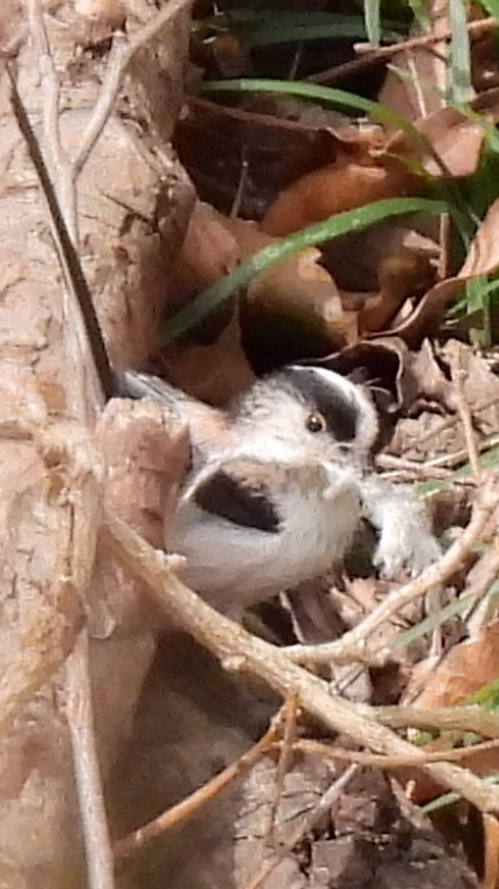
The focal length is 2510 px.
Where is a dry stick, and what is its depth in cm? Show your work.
Location: (404, 592)
Opposite edges: (310, 663), (498, 503)
Apparent size = √((498 − 310)² + (663 − 503)²) = 247 px
True size ≈ 4.5 cm
Distance from the camera = focal length × true size ÷ apparent size = 2510 × 4.5 ÷ 247 = 45.7 cm
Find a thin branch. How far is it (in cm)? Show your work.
Location: (395, 50)
Opposite edges: (306, 78), (496, 20)
Apparent size = √((496 − 306)² + (78 − 20)²) = 199 px
True size ≈ 4.9 cm
Distance from the camera = focal length × true size ÷ apparent size = 2510 × 4.9 ÷ 199 = 61.8 cm
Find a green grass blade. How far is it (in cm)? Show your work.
Location: (293, 248)
Opposite edges: (162, 339), (442, 202)
Apparent size = √((442 − 162)² + (339 − 202)²) = 312 px
True size ≈ 7.2 cm
Distance from the camera = focal length × true size ÷ apparent size = 2510 × 7.2 ÷ 312 = 57.9 cm
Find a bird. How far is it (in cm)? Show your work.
Location: (284, 487)
Opposite edges: (127, 394), (428, 525)
Apparent size = √((428 − 127)² + (525 − 394)²) = 328 px
True size ≈ 6.9 cm
Distance from the camera = focal length × true size ÷ apparent size = 2510 × 6.9 ÷ 328 = 52.8 cm
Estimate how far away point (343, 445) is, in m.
0.544
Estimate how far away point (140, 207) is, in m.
0.534
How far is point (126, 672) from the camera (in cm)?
47.9
